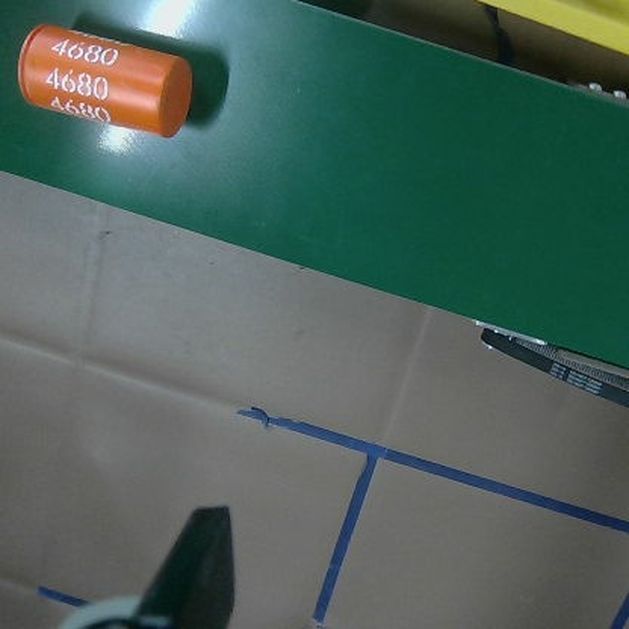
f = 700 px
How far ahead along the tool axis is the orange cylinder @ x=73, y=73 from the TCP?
About 234 mm.
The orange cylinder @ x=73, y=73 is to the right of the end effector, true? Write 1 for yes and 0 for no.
0
